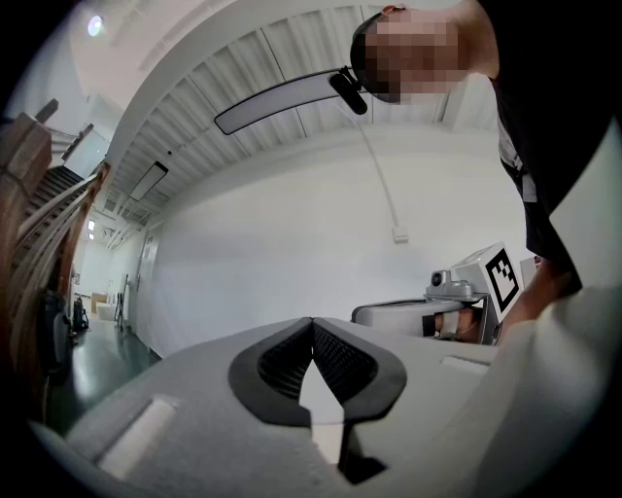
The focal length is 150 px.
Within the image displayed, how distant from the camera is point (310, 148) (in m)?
1.40

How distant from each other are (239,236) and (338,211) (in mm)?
900

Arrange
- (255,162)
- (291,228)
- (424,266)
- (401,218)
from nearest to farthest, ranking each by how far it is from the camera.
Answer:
(424,266)
(401,218)
(291,228)
(255,162)

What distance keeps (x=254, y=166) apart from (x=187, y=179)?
1418 mm

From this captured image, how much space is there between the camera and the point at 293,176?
1.31 meters

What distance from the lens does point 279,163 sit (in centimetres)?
144.6

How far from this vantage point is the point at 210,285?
1192mm

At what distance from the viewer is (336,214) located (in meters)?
1.06

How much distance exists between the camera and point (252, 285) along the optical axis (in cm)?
106.7

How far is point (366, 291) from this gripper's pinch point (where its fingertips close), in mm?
829

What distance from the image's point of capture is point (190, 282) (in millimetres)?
1296

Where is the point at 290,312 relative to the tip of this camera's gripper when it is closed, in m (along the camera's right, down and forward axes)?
(-0.153, 0.393, 0.813)

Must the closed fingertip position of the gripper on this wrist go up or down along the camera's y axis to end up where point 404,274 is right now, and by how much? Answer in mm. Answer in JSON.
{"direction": "down", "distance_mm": 124}

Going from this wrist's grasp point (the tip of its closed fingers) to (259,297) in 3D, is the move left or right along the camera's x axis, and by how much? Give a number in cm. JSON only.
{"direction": "left", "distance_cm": 40.0}

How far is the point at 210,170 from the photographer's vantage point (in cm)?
181.5

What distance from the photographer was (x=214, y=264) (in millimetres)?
1256

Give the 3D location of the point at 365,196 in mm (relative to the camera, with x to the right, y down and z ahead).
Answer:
(409, -372, 1043)

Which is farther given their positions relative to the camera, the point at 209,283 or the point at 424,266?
the point at 209,283

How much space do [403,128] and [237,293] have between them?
2.31 metres

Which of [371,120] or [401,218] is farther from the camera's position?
[371,120]

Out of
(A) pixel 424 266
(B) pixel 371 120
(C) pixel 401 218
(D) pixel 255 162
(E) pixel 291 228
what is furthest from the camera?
(D) pixel 255 162

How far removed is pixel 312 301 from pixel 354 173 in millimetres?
1058

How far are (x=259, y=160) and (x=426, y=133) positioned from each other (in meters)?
1.93

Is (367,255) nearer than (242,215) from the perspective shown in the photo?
Yes

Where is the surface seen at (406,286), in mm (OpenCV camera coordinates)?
(572, 245, 778)

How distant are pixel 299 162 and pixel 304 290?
1.21 metres

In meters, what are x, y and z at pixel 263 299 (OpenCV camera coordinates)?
(-0.350, 0.388, 1.006)
